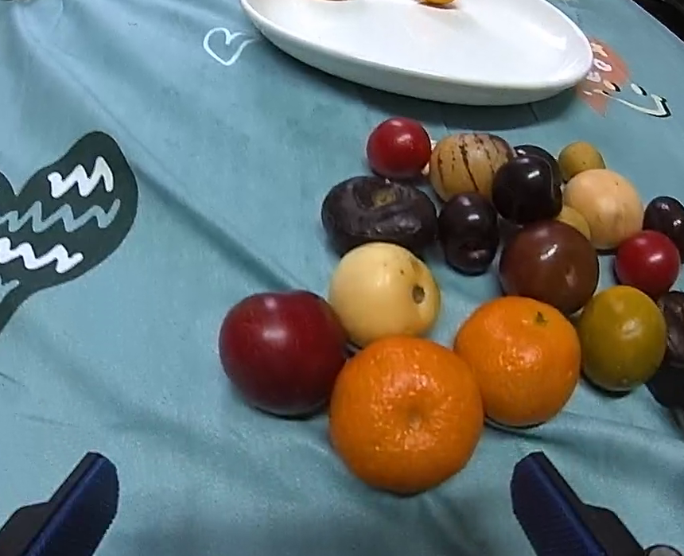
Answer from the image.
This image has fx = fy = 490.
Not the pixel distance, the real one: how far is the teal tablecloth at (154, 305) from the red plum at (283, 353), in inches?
~2.7in
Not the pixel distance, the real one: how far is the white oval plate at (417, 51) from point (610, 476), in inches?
~11.1in
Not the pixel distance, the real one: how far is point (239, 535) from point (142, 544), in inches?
~1.2in
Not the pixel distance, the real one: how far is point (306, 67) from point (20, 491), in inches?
~10.8in
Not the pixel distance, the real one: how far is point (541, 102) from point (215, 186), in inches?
~8.6in
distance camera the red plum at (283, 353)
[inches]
~5.6in
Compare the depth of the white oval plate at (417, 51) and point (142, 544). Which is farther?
the white oval plate at (417, 51)
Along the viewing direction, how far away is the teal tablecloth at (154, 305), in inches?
~7.1in
